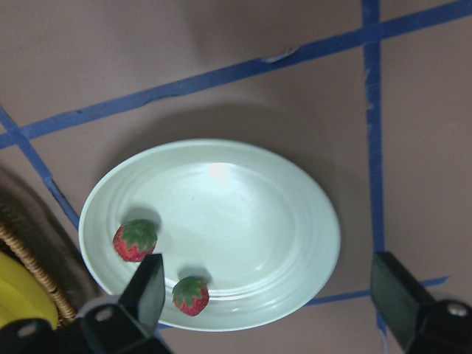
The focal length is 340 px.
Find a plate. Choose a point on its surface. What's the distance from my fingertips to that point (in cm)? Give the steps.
Where the fingertips would meet: pixel (266, 259), depth ≈ 15.9 cm
Plate: pixel (248, 223), depth ≈ 27.2 cm
Forward = object depth - fingertip depth = 27.2 - 15.9 = 11.3 cm
Right of the fingertips ≈ -0.6 cm
Down from the fingertips ≈ -0.2 cm
Straight-line distance = √(forward² + right² + down²) = √(11.3² + (-0.6)² + (-0.2)²) = 11.3 cm
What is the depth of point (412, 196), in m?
0.263
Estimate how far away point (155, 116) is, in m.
0.225
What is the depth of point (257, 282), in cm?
30.8
